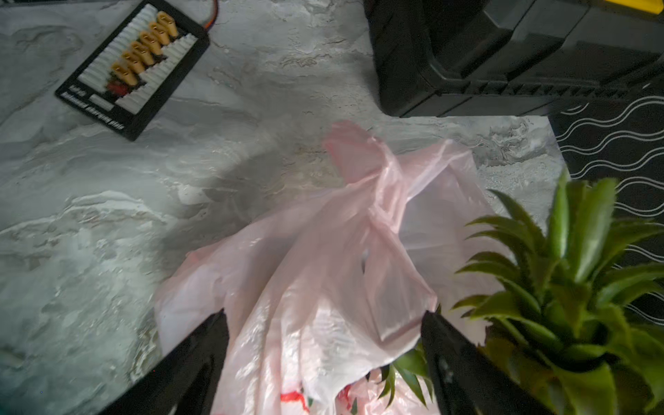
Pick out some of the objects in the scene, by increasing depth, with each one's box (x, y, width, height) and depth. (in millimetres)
black parallel charging board: [55, 0, 154, 141], 232 mm
black plastic toolbox: [365, 0, 299, 117], 236 mm

